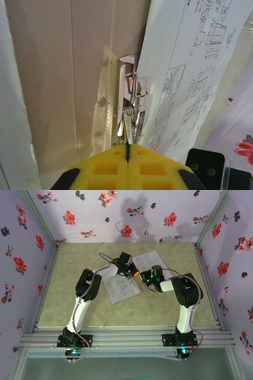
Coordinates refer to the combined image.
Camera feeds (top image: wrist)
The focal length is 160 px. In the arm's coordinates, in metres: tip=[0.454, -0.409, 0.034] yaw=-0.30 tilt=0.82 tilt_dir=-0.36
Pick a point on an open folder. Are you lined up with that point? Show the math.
Open folder: pixel (59, 79)
Where the gripper would land, going straight down: (119, 136)
Offset right in the image ≈ -0.026 m
Offset up in the image ≈ 0.048 m
Image right, in the arm's axes = (cos(yaw), sin(yaw)) = (cos(-0.30), sin(-0.30)) = (0.955, -0.296)
Image up, in the arm's axes = (-sin(yaw), cos(yaw)) = (0.296, 0.955)
Move = offset right · image right + offset up · image up = -0.026 · (0.955, -0.296) + 0.048 · (0.296, 0.955) = (-0.011, 0.054) m
Goal = tip + move = (0.454, -0.409) + (-0.011, 0.054) = (0.443, -0.355) m
Distance to move = √((-0.011)² + 0.054²) = 0.055 m
Lined up (within 0.02 m)? 0.055 ≥ 0.02, so no
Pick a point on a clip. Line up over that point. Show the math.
Clip: pixel (130, 99)
Where the gripper would land, going straight down: (119, 136)
Offset right in the image ≈ 0.013 m
Offset up in the image ≈ 0.021 m
Image right, in the arm's axes = (cos(yaw), sin(yaw)) = (cos(-0.30), sin(-0.30)) = (0.955, -0.296)
Image up, in the arm's axes = (-sin(yaw), cos(yaw)) = (0.296, 0.955)
Move = offset right · image right + offset up · image up = 0.013 · (0.955, -0.296) + 0.021 · (0.296, 0.955) = (0.019, 0.016) m
Goal = tip + move = (0.454, -0.409) + (0.019, 0.016) = (0.473, -0.393) m
Distance to move = √(0.019² + 0.016²) = 0.025 m
Already lined up (within 0.02 m)? 0.025 ≥ 0.02, so no
